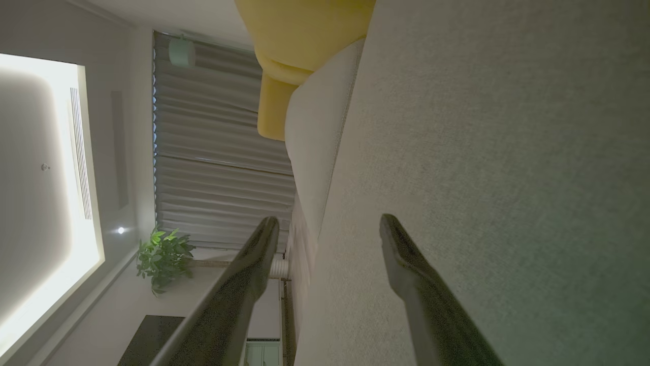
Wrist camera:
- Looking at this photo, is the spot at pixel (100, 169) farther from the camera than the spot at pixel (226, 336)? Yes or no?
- Yes
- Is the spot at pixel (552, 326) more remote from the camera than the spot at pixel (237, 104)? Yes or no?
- No
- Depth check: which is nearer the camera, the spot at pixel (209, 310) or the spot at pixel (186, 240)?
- The spot at pixel (209, 310)
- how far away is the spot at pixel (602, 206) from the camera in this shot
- 8.8 centimetres
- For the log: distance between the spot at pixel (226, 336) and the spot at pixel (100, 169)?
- 388.8 centimetres
